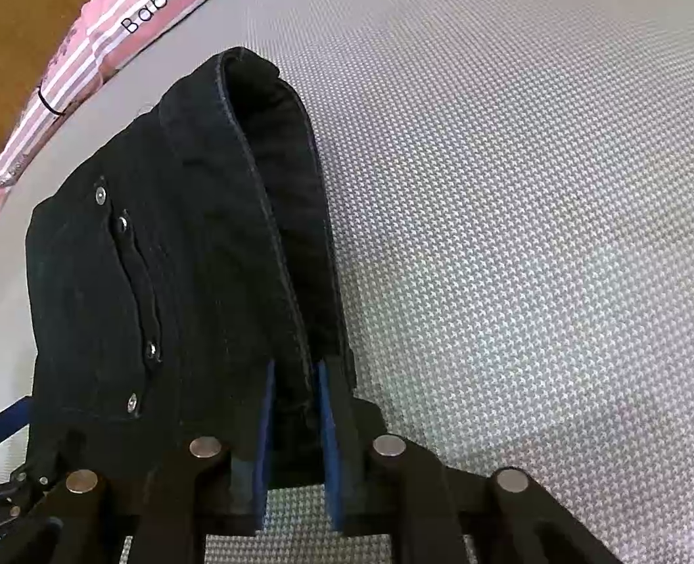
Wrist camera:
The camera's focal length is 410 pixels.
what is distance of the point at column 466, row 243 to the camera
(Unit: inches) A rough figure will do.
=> 6 inches
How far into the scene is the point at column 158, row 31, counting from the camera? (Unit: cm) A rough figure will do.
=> 38 centimetres
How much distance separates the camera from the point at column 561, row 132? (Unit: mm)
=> 144 millimetres
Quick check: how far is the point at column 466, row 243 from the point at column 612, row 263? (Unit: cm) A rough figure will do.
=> 6 centimetres
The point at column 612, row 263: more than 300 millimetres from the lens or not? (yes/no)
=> No
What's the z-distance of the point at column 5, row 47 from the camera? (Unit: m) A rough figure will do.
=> 0.45 metres
